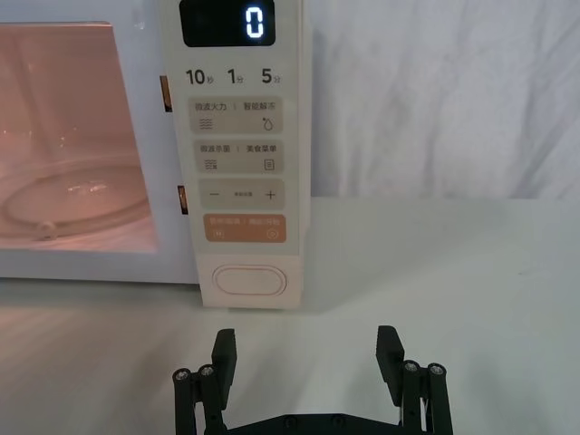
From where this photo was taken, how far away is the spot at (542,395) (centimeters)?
approx. 23.4 cm
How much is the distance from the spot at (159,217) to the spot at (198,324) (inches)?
approx. 3.8 in
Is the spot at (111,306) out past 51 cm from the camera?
no
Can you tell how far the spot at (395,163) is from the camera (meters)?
approx. 0.568 m
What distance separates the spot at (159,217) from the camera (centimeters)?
approx. 25.7 cm
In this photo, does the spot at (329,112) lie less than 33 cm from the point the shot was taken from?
no
